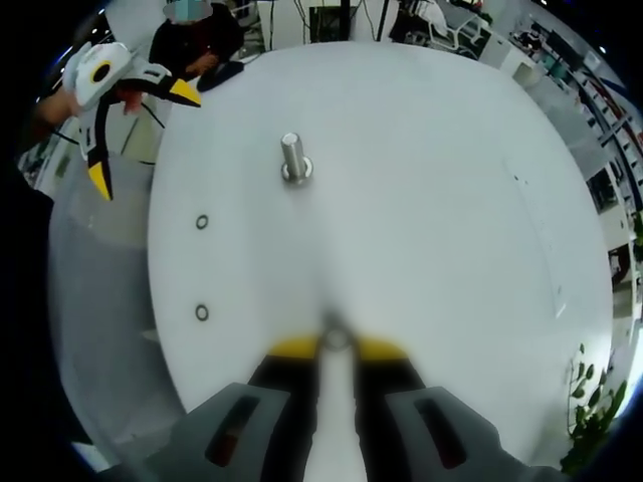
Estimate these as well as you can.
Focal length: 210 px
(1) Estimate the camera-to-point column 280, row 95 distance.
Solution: About 27.8 cm
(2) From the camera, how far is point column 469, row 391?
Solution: About 16.8 cm
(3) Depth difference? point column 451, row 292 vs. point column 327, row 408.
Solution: About 3.1 cm
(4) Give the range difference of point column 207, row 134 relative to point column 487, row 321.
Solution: About 6.9 cm
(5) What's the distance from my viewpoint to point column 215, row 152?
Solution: About 24.8 cm
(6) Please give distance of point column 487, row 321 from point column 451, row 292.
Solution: About 6.9 cm
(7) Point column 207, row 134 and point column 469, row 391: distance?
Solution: About 50.6 cm
